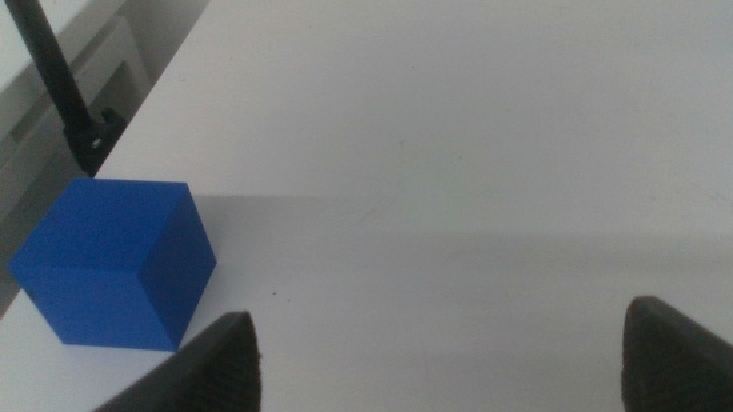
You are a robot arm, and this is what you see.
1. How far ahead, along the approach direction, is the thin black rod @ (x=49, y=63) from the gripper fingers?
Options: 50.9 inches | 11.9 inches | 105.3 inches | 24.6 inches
11.9 inches
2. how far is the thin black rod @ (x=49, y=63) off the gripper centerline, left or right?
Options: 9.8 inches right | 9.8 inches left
9.8 inches left
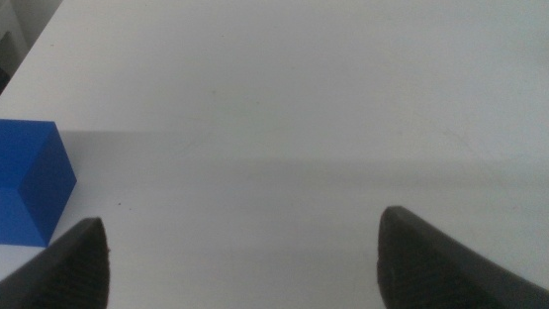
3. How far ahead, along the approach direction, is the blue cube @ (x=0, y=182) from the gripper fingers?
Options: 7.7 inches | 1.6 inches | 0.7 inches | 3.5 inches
3.5 inches
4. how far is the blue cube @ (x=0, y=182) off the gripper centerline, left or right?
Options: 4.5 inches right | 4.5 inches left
4.5 inches left
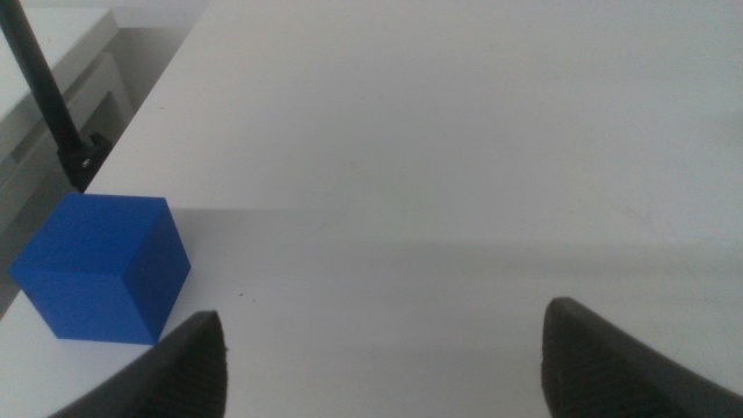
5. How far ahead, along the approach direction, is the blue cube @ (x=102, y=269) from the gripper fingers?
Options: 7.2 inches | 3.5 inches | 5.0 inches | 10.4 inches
3.5 inches
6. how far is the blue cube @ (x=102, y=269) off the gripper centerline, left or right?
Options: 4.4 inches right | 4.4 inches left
4.4 inches left
